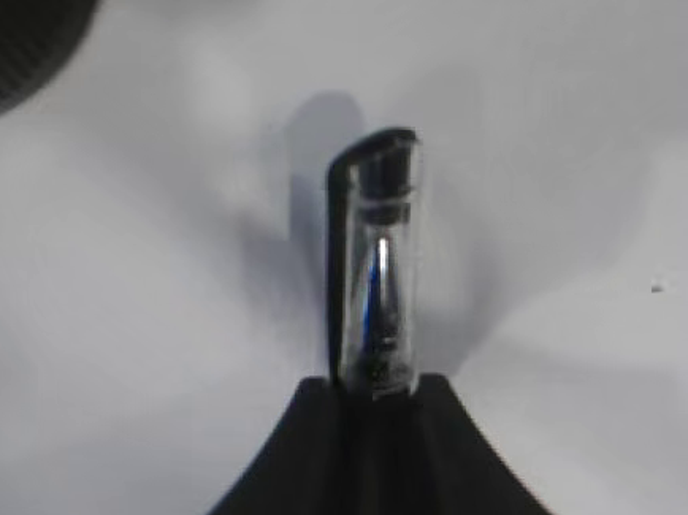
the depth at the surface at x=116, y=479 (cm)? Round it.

16 cm.

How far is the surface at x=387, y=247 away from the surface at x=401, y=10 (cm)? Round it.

4 cm.

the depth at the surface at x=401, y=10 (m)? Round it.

0.12 m.

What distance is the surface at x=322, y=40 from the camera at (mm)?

121 mm.

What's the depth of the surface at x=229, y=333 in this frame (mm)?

140 mm.

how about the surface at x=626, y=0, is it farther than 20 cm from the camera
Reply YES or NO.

NO.

